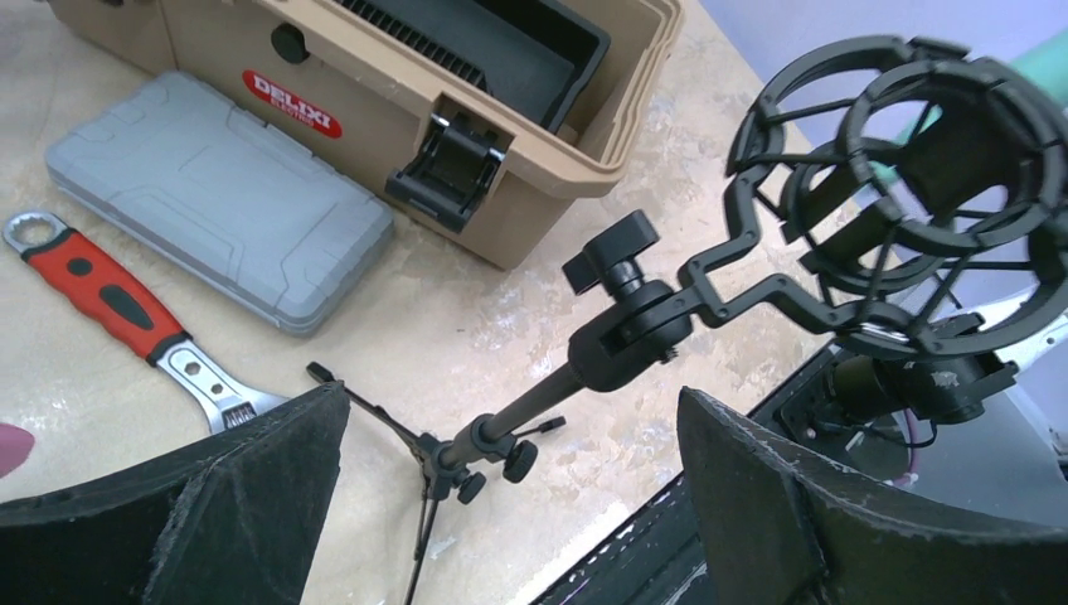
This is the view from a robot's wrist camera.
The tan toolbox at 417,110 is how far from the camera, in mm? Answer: 318 mm
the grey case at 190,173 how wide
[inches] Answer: 4.8 in
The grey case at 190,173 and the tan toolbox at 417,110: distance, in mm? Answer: 175 mm
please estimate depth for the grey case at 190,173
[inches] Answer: 14.4 in
